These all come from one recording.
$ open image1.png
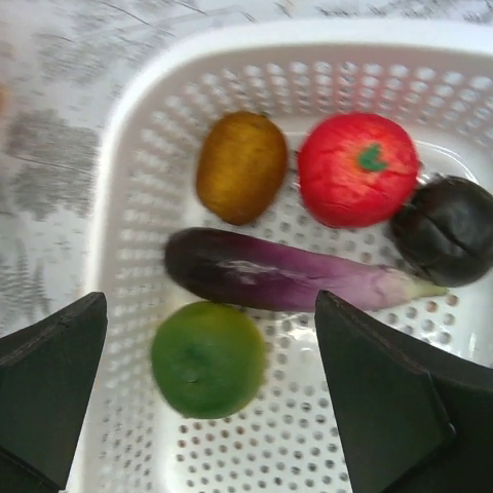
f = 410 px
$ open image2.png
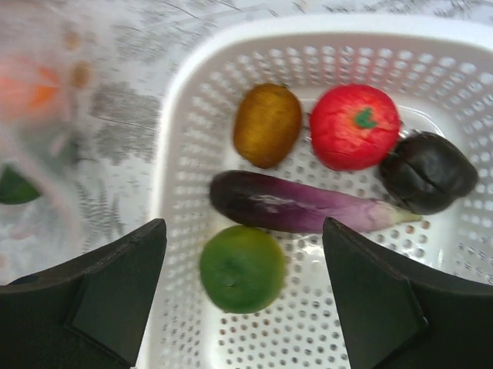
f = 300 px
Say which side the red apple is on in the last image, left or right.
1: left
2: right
2
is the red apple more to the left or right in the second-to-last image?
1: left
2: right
2
